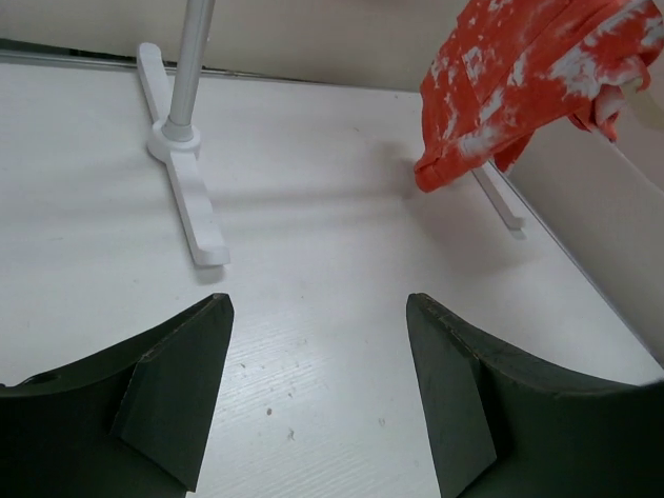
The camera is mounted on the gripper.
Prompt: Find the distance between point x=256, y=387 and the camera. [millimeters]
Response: 361

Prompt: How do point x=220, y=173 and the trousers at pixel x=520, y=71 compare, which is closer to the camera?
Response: trousers at pixel x=520, y=71

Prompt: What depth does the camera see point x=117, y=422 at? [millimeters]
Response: 71

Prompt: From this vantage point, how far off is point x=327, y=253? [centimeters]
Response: 49.0

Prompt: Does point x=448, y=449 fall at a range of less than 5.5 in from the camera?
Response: Yes

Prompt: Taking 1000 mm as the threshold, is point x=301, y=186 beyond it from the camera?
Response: No

